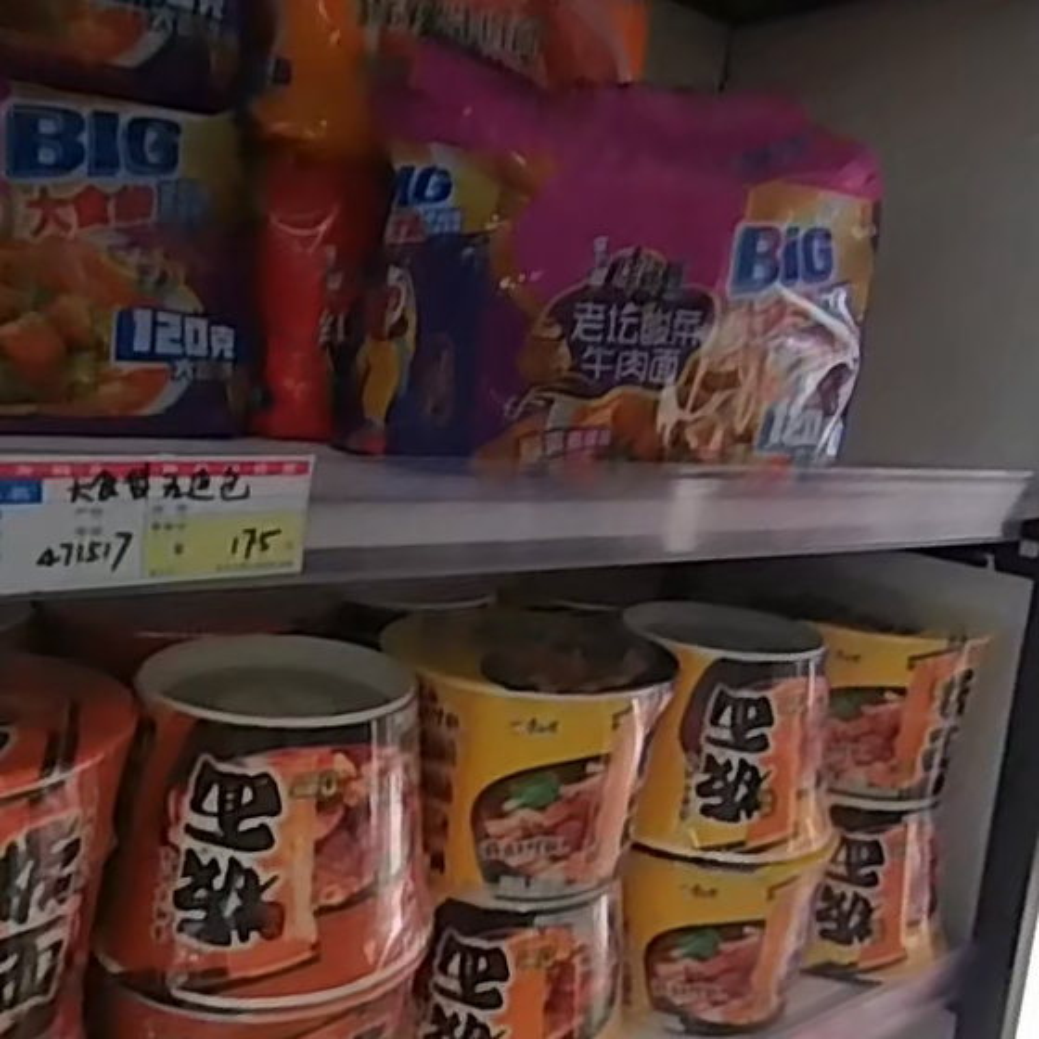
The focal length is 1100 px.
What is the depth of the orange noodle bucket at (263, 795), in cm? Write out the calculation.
Opposite edges: (265, 633), (265, 999)
Actual span ≈ 15.0 cm
Span in pixels = 999 - 633 = 366 px
Distance = focal length · actual span / span in pixels = 1100 · 15.0 / 366 = 45.1 cm
